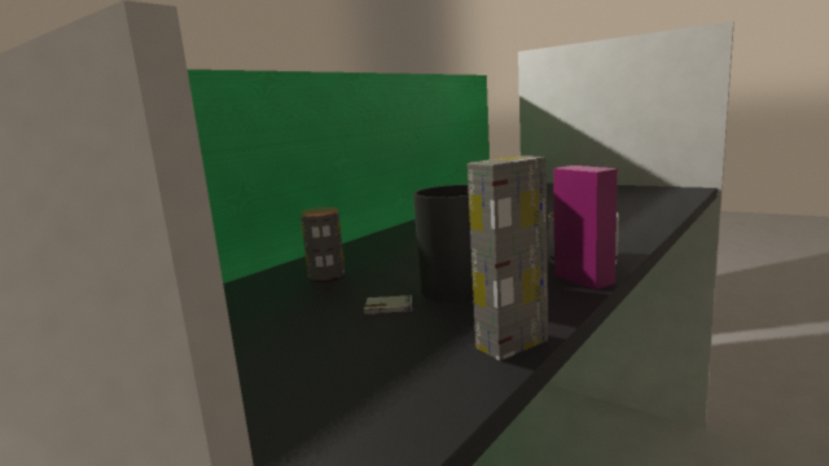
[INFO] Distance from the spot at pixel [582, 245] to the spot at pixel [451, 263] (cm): 20.3
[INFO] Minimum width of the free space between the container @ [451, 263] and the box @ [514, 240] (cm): 11.8
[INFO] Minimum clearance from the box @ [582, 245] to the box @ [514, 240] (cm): 17.9
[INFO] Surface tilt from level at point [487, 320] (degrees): 90
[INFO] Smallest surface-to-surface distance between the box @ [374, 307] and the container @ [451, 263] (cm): 2.1
